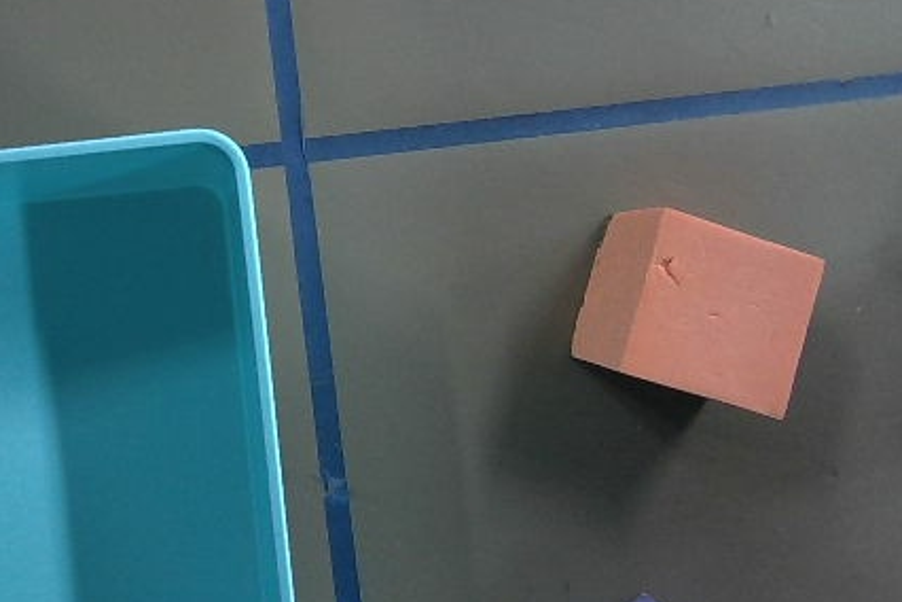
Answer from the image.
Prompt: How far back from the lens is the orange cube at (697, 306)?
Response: ~13.8 inches

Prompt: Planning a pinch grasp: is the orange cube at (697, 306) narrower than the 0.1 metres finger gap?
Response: Yes

